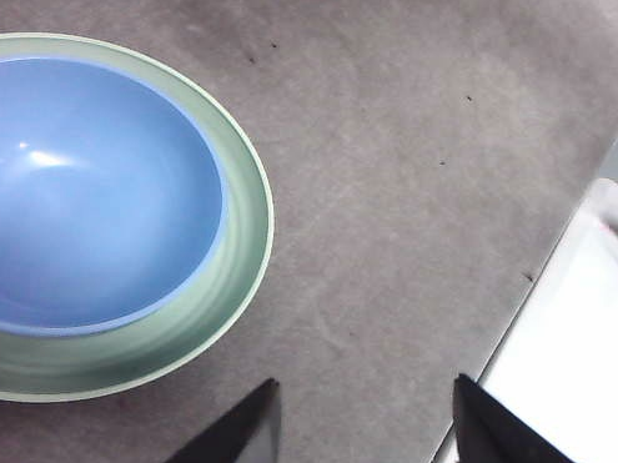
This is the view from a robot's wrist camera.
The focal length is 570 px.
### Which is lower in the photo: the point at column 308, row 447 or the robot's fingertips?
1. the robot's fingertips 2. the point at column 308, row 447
2

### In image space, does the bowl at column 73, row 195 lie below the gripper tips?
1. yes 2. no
2

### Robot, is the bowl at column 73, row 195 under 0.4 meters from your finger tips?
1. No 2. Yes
2

